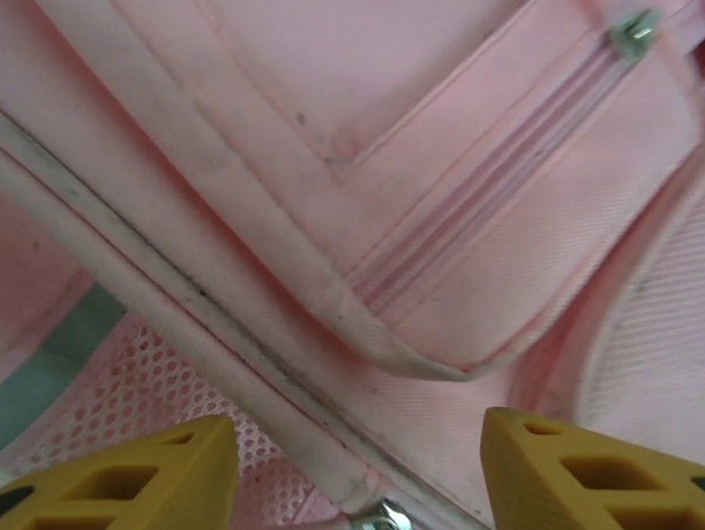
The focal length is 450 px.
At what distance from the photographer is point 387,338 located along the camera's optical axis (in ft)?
0.327

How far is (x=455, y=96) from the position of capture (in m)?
0.105

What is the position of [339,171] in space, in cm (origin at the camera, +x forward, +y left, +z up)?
(9.8, 0.3, 2.0)

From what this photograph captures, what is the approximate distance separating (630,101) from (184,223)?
0.117 m

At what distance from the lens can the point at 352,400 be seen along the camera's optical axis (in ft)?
0.357

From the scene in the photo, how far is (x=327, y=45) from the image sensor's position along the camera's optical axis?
98 millimetres

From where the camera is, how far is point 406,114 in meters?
0.102

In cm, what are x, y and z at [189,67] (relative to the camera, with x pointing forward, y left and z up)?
(8.6, 3.1, 3.8)

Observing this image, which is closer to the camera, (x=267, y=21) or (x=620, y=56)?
(x=267, y=21)

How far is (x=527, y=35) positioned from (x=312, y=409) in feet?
0.343

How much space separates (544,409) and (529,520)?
58 millimetres

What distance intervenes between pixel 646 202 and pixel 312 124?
0.092 m

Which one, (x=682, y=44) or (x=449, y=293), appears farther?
(x=682, y=44)

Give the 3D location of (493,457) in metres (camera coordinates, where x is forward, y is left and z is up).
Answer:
(0.084, -0.026, -0.036)

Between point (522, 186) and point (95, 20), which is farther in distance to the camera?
point (522, 186)

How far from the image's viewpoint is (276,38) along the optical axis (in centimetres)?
9.4

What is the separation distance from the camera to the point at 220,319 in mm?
94

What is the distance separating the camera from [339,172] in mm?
98

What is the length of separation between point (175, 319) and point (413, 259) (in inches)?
2.06

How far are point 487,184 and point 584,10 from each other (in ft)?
0.177

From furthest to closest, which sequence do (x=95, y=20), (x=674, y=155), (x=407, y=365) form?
1. (x=674, y=155)
2. (x=407, y=365)
3. (x=95, y=20)

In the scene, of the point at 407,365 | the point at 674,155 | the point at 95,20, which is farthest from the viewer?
the point at 674,155

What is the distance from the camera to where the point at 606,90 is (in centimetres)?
11.6
